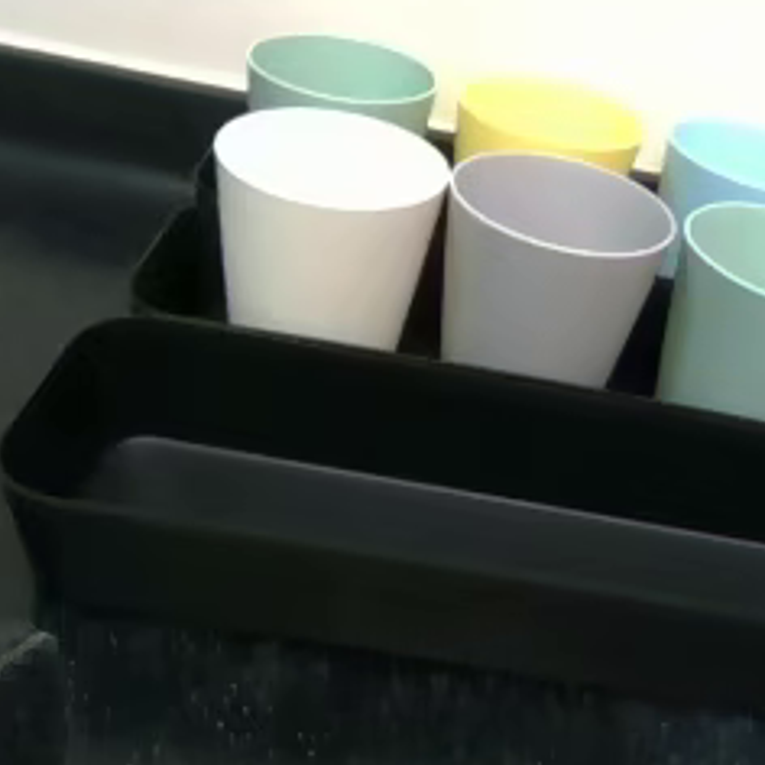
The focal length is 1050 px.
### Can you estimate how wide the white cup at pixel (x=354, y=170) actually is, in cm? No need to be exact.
around 7 centimetres

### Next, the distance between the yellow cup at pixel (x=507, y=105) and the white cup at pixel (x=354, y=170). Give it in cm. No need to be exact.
around 10 centimetres

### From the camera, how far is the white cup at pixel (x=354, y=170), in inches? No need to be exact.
around 15 inches

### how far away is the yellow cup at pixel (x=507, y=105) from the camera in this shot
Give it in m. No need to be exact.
around 0.44 metres

